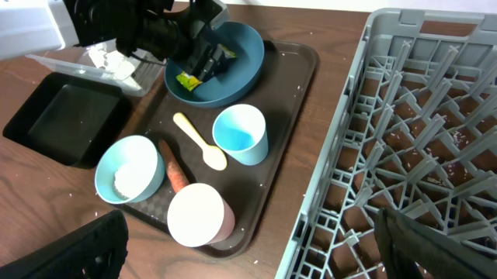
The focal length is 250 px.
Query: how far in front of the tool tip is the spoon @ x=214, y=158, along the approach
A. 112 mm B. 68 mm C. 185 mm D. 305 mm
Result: D
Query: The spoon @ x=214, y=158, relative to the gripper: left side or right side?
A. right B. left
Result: B
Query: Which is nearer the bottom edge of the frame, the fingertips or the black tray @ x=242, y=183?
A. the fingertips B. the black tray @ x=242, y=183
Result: A
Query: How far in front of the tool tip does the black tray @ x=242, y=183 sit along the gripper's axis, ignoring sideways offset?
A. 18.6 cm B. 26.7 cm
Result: B
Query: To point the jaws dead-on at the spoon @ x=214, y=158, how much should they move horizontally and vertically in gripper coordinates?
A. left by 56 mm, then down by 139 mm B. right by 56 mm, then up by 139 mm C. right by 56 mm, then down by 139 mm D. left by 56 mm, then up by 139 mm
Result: A
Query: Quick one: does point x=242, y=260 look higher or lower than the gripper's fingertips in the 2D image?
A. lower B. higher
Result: A
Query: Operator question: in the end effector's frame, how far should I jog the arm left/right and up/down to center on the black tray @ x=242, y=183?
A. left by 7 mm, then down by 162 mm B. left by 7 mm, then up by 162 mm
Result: A
